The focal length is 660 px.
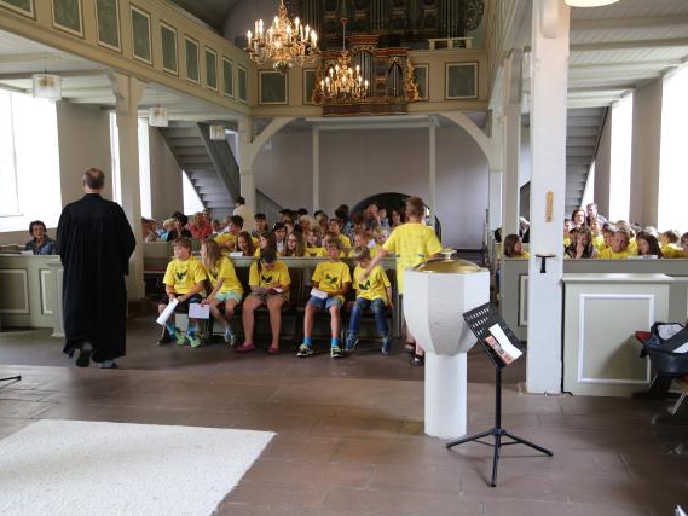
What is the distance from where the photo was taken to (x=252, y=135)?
14.4m

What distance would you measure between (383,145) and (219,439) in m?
16.1

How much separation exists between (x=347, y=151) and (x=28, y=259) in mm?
12491

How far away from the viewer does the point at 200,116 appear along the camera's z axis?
14189 millimetres

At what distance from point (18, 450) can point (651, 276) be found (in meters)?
4.56

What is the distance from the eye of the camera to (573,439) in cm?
410

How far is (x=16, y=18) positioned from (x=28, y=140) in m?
5.87

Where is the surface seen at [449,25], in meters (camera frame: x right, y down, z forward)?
(2.52, -5.57, 15.74)

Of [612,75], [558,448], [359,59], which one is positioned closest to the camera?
[558,448]

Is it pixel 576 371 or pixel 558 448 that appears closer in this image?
pixel 558 448

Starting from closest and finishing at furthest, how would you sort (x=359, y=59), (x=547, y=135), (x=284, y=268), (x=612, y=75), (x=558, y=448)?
(x=558, y=448) → (x=547, y=135) → (x=284, y=268) → (x=612, y=75) → (x=359, y=59)

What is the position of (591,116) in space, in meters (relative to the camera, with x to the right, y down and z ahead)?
(6.30, -3.60, 16.70)

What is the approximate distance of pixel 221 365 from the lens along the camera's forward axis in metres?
6.37

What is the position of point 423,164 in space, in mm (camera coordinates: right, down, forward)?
(2340, -2731, 19245)

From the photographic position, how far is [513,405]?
4760 millimetres

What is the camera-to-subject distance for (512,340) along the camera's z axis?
3.64m

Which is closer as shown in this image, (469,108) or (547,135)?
(547,135)

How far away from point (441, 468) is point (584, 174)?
52.5 ft

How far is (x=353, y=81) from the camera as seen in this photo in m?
11.8

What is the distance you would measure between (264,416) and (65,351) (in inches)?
88.2

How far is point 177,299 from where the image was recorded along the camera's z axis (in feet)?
23.3

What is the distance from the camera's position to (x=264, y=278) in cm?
724
